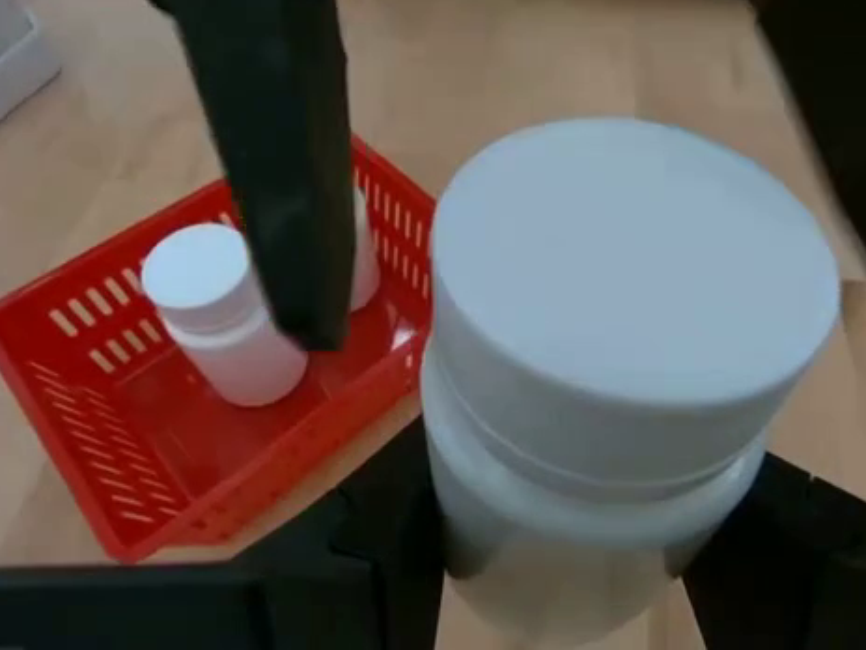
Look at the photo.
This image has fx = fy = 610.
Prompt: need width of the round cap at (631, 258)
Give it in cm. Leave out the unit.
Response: 3.2

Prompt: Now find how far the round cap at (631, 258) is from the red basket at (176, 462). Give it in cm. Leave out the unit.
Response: 23.5

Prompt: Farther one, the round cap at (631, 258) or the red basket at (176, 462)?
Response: red basket

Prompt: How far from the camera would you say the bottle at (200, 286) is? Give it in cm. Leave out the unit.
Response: 19.3

